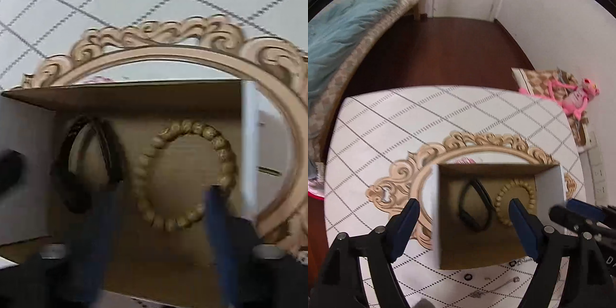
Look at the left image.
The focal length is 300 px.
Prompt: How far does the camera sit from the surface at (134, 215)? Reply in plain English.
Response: I'd say 23.2 cm.

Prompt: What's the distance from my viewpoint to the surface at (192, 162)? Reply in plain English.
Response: It's roughly 21.7 cm from the lens.

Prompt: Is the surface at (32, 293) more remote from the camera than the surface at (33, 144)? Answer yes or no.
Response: no

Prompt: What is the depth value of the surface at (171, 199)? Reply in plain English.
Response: 22.0 cm from the camera.

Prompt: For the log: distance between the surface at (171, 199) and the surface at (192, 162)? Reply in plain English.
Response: Estimated: 3.1 cm.

